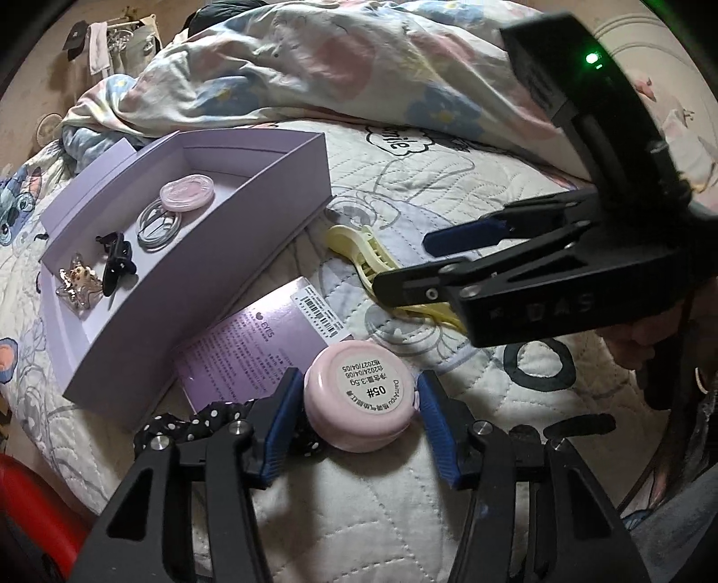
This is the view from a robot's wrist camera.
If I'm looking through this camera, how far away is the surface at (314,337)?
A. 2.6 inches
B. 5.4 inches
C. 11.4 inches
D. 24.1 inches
B
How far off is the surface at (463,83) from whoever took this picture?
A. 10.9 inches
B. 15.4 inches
A
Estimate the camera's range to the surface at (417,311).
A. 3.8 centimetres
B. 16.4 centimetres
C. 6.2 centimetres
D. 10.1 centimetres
B
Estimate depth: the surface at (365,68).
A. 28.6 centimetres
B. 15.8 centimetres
A
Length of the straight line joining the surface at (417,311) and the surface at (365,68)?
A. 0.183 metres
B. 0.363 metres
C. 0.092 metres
B
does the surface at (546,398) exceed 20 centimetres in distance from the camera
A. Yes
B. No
B
